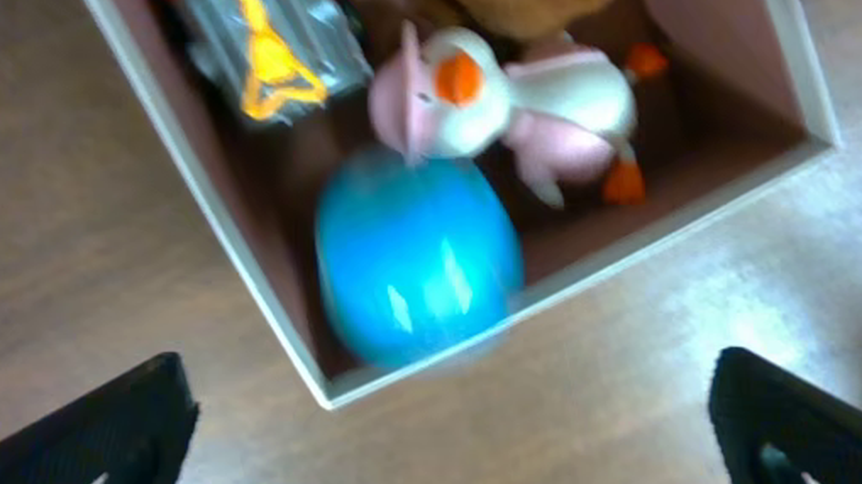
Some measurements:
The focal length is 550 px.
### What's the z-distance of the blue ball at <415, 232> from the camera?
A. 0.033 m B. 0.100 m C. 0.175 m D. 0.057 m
C.

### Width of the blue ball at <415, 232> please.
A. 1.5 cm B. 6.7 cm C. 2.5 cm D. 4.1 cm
B.

